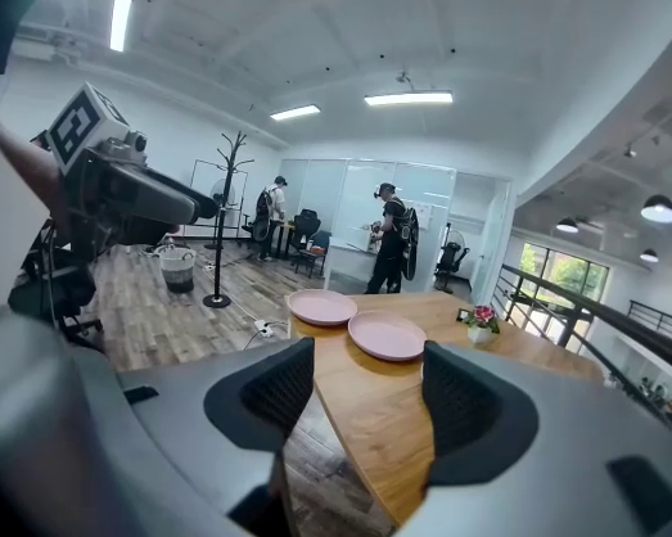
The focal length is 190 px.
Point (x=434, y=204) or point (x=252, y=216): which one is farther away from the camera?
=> point (x=252, y=216)
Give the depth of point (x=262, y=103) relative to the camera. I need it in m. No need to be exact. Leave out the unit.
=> 3.4
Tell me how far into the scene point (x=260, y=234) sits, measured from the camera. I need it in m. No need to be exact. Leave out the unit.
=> 3.5
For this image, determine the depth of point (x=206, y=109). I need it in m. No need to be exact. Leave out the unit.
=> 2.8
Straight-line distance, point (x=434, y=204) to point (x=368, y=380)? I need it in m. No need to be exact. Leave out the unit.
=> 3.1
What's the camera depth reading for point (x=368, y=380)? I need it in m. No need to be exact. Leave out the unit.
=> 0.4
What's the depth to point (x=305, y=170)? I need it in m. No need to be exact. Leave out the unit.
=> 4.2
